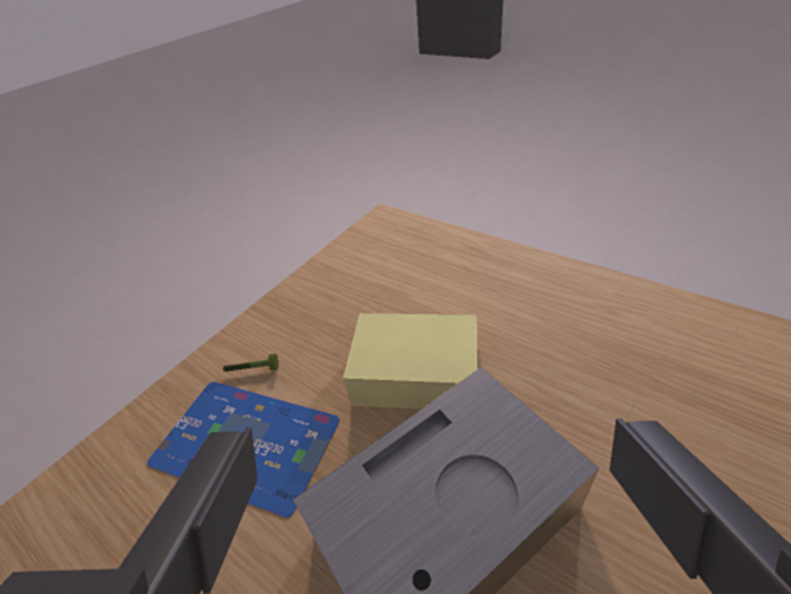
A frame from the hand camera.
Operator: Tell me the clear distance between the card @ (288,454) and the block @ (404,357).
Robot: around 0.9 centimeters
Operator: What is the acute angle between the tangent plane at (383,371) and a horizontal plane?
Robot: around 0 deg
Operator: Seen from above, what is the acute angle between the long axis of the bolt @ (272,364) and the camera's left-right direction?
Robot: around 6 deg
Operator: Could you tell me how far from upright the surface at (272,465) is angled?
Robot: around 90 deg
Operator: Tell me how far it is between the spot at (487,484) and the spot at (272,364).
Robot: around 14.2 centimeters
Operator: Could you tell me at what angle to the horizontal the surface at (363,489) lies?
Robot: around 0 deg
